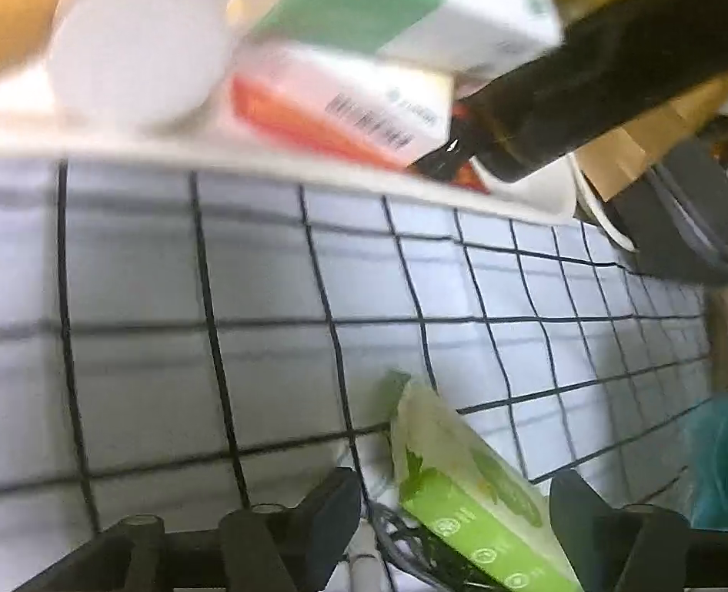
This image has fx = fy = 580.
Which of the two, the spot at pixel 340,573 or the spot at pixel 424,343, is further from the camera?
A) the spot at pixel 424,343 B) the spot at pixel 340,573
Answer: A
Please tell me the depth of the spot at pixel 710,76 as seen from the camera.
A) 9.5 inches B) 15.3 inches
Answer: A
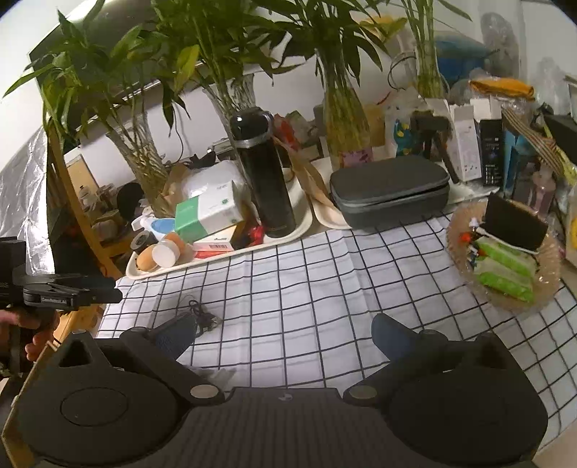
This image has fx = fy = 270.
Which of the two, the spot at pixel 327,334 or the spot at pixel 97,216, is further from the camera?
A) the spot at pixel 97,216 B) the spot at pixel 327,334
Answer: A
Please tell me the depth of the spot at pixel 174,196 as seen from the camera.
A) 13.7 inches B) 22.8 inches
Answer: B
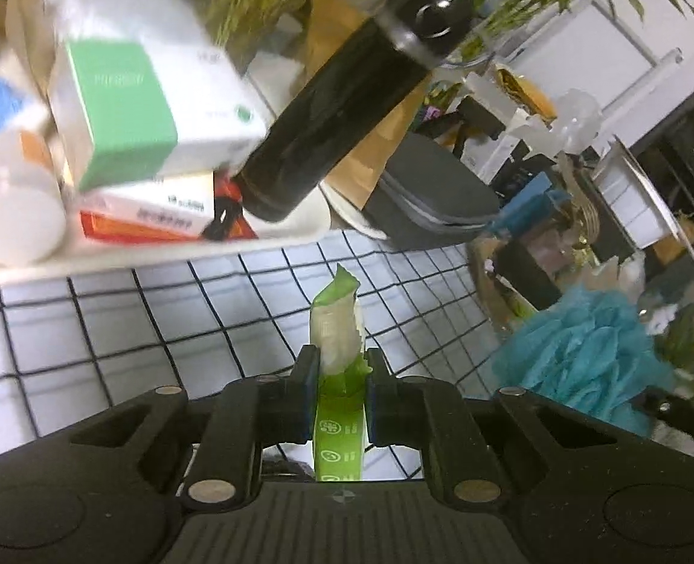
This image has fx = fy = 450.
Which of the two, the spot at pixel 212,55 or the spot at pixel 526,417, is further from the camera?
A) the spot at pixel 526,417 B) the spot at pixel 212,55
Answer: B
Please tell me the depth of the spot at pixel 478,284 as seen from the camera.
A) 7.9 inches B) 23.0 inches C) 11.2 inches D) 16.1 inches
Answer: B
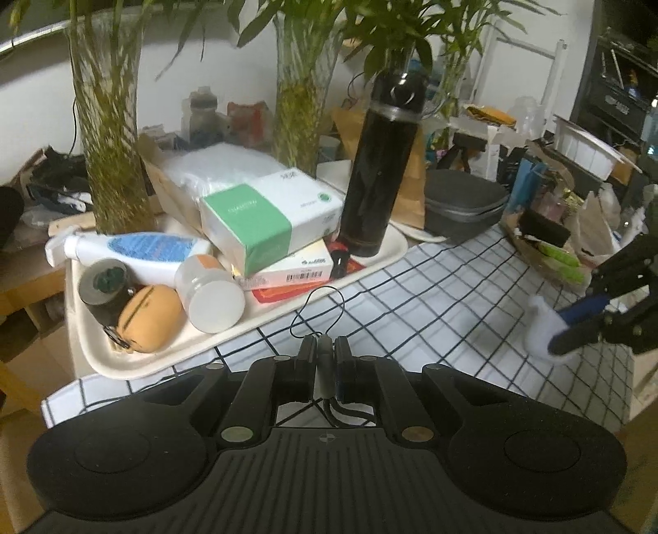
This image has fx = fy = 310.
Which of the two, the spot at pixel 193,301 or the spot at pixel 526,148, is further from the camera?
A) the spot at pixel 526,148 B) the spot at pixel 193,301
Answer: A
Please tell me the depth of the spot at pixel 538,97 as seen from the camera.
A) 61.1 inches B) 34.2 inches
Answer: B
